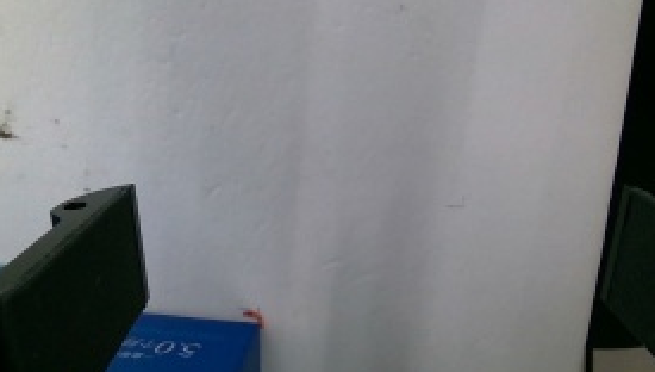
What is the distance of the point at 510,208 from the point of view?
0.21m

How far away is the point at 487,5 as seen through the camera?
20.0 cm

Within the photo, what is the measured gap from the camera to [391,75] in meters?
0.21

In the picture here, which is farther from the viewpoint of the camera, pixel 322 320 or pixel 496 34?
pixel 322 320

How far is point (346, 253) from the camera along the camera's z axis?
0.22m

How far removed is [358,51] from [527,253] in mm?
110

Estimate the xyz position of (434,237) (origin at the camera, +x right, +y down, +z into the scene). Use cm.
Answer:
(4.5, 2.2, 21.8)

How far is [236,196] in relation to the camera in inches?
8.74

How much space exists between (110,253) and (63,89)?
6.33 inches

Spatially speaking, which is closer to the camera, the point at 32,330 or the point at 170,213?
the point at 32,330

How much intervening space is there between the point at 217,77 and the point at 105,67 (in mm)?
48

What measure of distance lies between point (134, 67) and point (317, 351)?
14.7cm

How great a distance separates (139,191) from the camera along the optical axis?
22.5 centimetres

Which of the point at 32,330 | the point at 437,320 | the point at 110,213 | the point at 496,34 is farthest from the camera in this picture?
the point at 437,320

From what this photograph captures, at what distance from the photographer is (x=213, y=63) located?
0.21 m

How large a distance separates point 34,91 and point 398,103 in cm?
15.5

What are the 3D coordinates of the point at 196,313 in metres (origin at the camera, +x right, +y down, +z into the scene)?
(-0.060, 0.058, 0.233)

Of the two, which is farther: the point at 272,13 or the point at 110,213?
the point at 272,13

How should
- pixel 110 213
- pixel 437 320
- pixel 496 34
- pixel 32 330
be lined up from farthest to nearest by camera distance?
pixel 437 320
pixel 496 34
pixel 110 213
pixel 32 330

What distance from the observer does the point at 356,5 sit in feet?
0.67

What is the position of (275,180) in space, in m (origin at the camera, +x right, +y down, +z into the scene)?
(-0.022, -0.002, 0.219)

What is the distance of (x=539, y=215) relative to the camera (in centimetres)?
21.3
